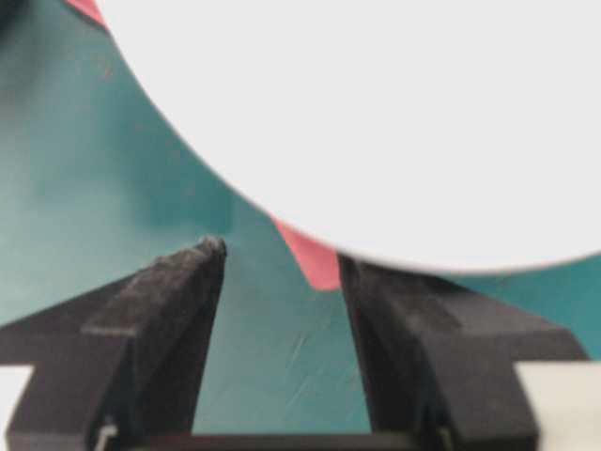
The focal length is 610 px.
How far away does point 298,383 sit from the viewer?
0.209 meters

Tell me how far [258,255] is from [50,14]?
8.7 cm

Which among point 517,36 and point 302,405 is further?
point 302,405

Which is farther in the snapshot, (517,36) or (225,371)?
(225,371)

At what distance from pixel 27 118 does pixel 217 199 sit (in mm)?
55

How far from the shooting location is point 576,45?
0.152 meters

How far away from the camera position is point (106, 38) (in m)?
0.157

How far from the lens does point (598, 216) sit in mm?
128

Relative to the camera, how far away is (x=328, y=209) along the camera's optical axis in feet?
0.386

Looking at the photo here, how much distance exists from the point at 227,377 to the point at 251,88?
0.113 m

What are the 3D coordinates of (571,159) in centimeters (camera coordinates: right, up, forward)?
(6.1, 1.7, 13.5)

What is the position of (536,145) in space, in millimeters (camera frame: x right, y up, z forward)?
(54, 20, 138)

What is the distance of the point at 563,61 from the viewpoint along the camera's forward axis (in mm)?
150

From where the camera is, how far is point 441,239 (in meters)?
0.123

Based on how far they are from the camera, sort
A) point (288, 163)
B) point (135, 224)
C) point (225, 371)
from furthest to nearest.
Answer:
point (225, 371), point (135, 224), point (288, 163)

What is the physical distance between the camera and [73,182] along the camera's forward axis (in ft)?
0.552

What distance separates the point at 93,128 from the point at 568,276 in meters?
0.167

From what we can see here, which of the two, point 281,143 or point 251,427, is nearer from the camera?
point 281,143

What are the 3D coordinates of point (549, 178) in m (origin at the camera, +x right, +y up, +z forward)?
(0.055, 0.012, 0.133)

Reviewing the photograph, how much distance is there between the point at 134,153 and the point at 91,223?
0.079 ft

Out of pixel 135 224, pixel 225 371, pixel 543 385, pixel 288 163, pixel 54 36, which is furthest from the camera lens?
pixel 225 371

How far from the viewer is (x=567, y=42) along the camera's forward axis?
153 mm

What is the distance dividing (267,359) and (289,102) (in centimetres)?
10.5
